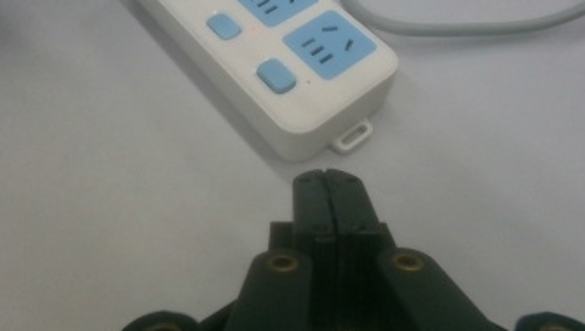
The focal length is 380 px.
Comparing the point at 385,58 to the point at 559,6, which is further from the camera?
the point at 559,6

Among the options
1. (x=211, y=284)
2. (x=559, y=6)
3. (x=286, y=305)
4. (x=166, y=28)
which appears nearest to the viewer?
(x=286, y=305)

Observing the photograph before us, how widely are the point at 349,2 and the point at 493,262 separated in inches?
6.62

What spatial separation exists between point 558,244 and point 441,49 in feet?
0.400

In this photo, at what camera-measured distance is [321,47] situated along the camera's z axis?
0.185 m

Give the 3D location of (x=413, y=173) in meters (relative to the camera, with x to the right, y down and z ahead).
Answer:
(0.060, 0.004, 0.188)

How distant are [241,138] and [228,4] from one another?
70mm

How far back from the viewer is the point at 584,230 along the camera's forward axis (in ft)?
0.582

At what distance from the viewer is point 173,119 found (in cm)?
20.0

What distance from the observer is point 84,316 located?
0.156 meters

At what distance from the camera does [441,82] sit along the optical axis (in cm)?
21.4

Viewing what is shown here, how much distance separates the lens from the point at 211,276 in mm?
164

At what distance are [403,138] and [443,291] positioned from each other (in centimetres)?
14.2

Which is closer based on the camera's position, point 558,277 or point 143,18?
point 558,277

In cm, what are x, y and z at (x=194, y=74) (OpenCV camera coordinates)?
(-5.5, -5.1, 21.4)

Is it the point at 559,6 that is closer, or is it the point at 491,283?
the point at 491,283

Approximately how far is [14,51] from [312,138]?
184 millimetres

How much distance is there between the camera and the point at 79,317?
0.155 metres

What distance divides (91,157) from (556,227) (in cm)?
22.8

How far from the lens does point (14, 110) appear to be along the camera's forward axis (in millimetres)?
200

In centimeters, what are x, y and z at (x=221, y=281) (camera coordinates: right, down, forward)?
(-3.1, 5.1, 16.4)

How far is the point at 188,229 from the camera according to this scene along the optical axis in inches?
6.83

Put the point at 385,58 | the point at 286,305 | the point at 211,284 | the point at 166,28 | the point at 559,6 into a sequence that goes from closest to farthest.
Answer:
the point at 286,305 < the point at 211,284 < the point at 385,58 < the point at 166,28 < the point at 559,6
